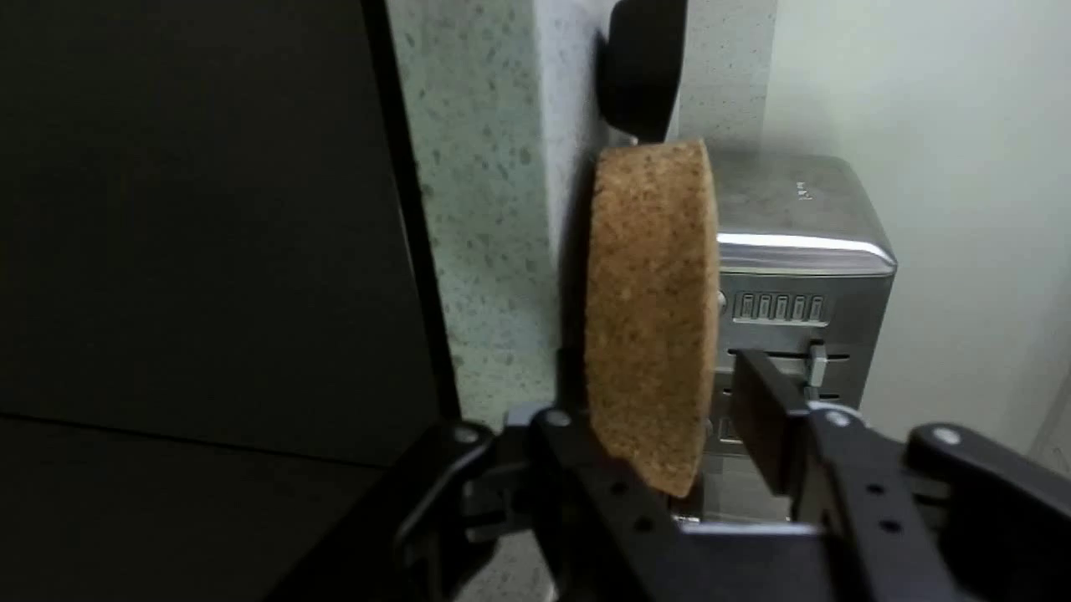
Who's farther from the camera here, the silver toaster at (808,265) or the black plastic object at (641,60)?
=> The silver toaster
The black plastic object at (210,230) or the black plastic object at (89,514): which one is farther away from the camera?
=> The black plastic object at (89,514)
